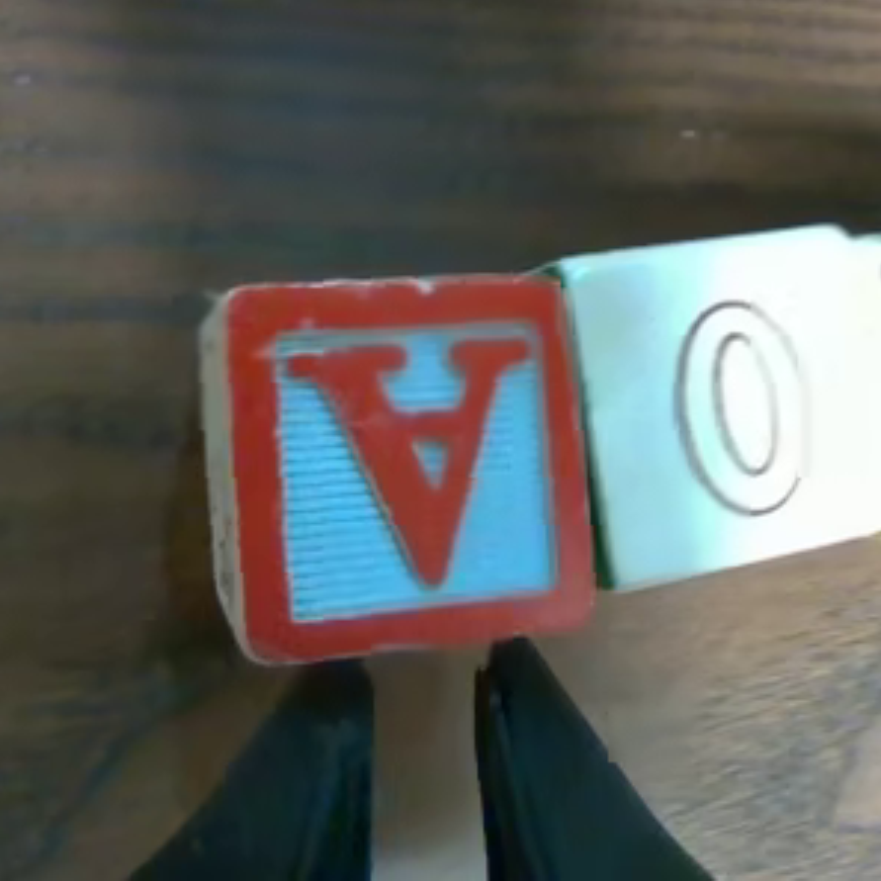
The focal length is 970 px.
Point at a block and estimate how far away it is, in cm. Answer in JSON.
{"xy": [390, 387], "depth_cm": 7.9}
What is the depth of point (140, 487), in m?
0.101
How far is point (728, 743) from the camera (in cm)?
11.7
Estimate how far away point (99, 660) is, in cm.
9.8
